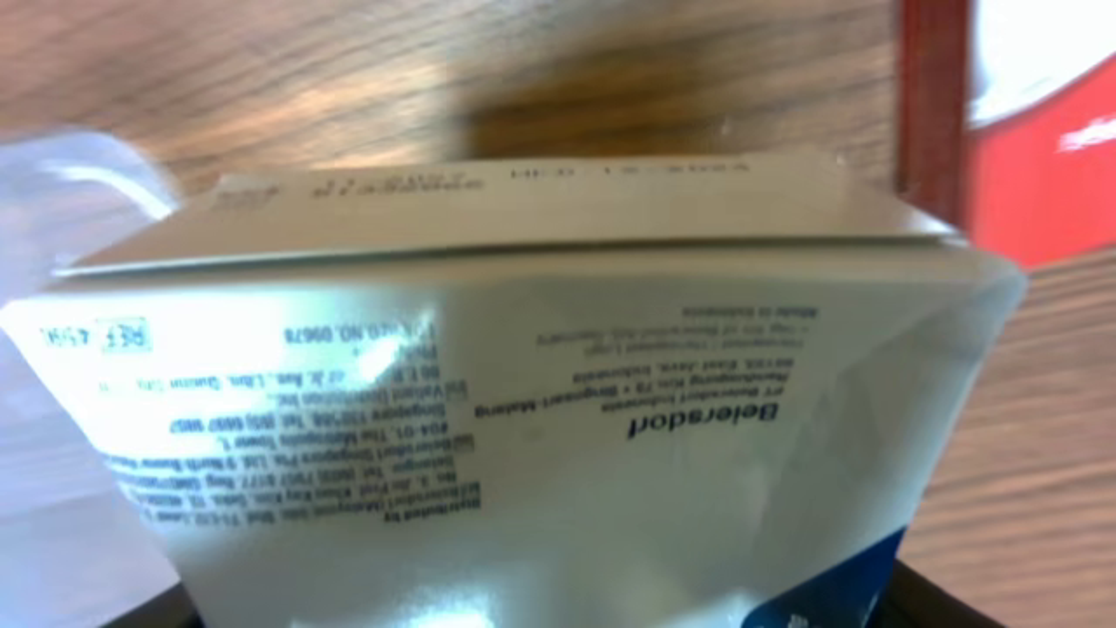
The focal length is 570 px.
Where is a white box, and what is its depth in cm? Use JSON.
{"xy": [497, 393], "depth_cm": 4.8}
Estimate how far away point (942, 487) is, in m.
0.19
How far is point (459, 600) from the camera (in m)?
0.06
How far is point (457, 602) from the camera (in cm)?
6.2
